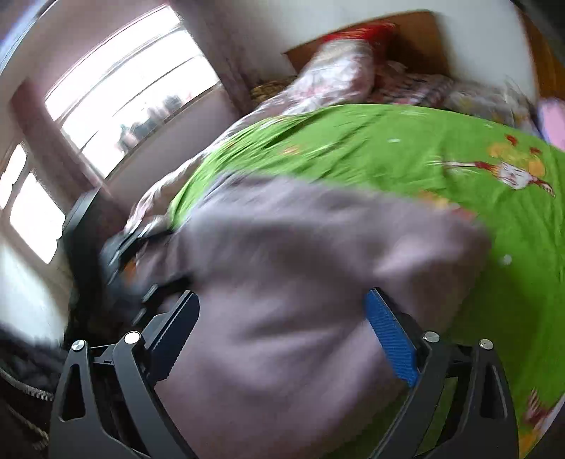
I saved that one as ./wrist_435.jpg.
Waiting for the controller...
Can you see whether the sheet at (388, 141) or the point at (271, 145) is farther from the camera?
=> It would be the point at (271, 145).
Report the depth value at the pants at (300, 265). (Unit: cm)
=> Approximately 14 cm.
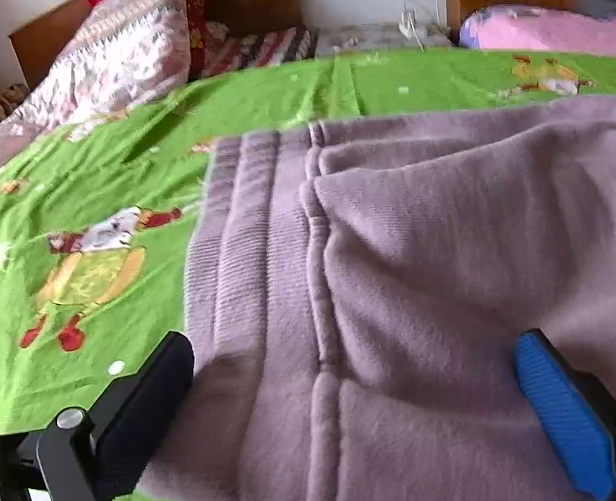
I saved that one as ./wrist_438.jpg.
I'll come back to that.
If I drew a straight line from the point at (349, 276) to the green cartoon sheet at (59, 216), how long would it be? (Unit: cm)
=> It comes to 33 cm.
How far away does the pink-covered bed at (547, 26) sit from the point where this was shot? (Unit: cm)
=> Looks like 90 cm.
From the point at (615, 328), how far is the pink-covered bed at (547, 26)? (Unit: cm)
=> 125 cm or so.
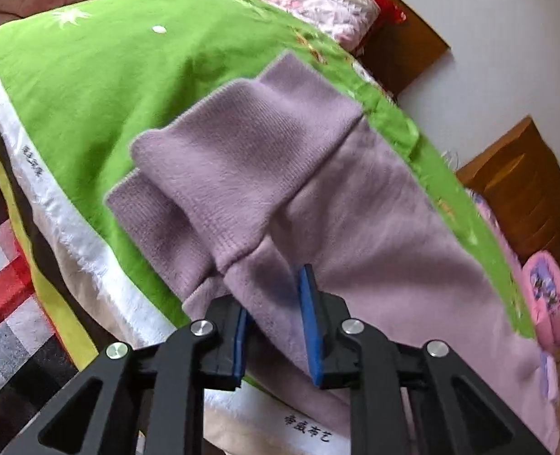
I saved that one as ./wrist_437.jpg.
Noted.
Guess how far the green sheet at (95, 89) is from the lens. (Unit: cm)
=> Maybe 12 cm.
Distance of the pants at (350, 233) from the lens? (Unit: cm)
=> About 13 cm from the camera.
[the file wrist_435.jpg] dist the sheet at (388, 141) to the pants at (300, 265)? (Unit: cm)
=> They're about 28 cm apart.
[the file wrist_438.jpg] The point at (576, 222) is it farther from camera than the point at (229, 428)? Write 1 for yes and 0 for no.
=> 1
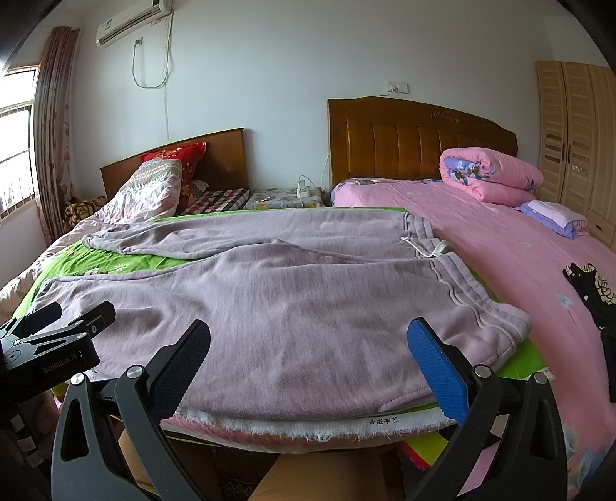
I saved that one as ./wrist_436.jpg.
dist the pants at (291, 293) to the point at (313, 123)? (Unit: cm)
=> approx 158 cm
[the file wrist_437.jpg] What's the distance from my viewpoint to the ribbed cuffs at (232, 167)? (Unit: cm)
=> Roughly 11 cm from the viewpoint.
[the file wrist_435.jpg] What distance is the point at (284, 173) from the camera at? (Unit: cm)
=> The depth is 38 cm.
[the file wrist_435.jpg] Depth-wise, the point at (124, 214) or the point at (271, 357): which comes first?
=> It looks like the point at (271, 357) is nearer.
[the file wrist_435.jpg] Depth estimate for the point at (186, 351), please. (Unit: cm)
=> Roughly 13 cm from the viewpoint.
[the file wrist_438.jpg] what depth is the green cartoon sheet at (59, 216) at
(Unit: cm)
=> 32 cm, roughly.
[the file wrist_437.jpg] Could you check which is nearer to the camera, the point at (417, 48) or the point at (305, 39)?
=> The point at (305, 39) is closest.
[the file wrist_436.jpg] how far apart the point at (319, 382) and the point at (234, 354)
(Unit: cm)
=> Close to 9 cm.
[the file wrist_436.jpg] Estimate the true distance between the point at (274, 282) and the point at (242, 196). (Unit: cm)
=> Roughly 137 cm in a straight line.
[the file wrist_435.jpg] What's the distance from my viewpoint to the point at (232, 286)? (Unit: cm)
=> Close to 16 cm.
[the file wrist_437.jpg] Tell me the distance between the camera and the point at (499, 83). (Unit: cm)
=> Depth: 107 cm.
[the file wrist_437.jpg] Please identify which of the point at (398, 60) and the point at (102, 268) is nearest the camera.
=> The point at (102, 268) is closest.
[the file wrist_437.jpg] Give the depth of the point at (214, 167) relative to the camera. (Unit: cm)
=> It's about 11 cm away.
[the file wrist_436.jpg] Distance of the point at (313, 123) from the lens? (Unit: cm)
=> The camera is 152 cm from the point at (313, 123).
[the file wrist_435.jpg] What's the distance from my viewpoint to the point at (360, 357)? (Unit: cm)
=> 9 cm.
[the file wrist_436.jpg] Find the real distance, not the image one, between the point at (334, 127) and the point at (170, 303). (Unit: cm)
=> The distance is about 153 cm.
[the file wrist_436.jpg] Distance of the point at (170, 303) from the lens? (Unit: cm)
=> The point at (170, 303) sits about 29 cm away.
